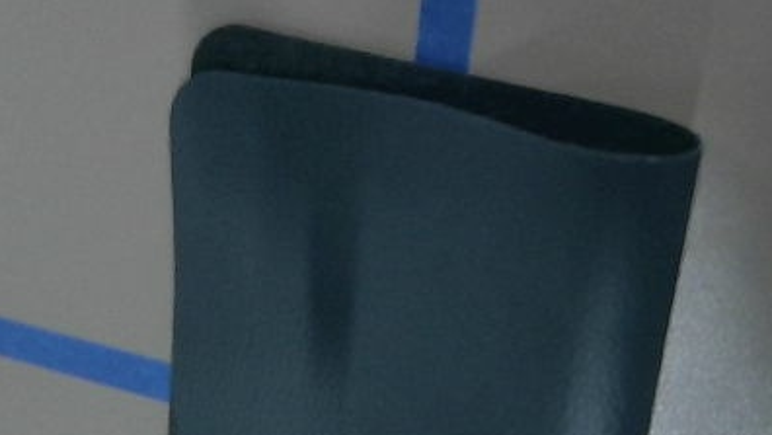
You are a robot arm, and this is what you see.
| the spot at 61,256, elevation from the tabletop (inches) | 0.0 |
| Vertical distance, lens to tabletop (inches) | 6.1 |
